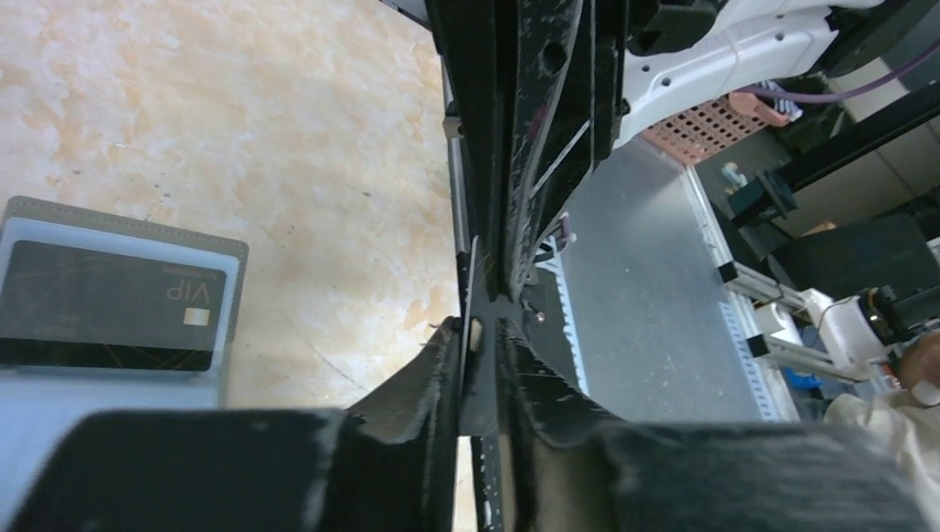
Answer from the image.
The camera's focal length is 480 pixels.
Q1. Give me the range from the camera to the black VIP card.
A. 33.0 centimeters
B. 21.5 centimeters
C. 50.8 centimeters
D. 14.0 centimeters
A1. B

